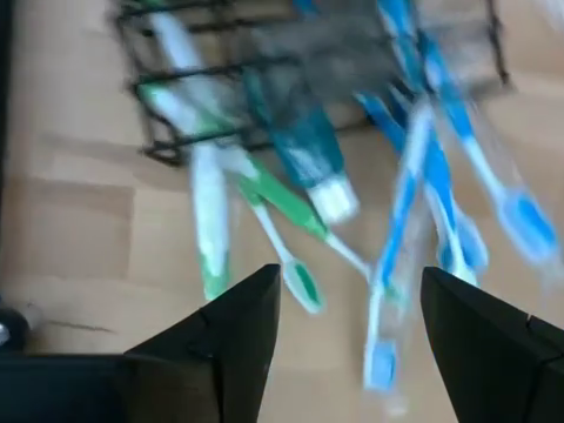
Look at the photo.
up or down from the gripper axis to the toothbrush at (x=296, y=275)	down
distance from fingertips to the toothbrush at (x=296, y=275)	92 mm
